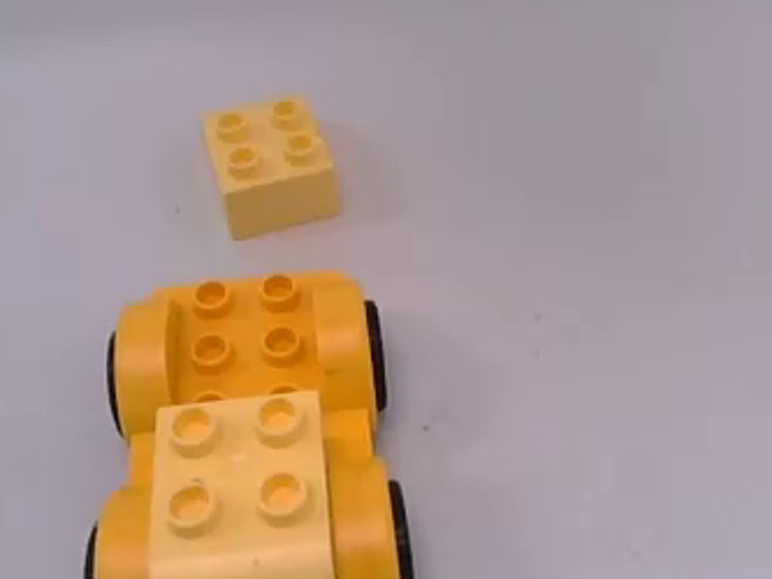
**Question:** Give your best guess for how wide the yellow block is.
**Answer:** about 3.2 centimeters

**Question:** which of the worktop and the wheeled car does the camera see from farther away
**Answer:** the worktop

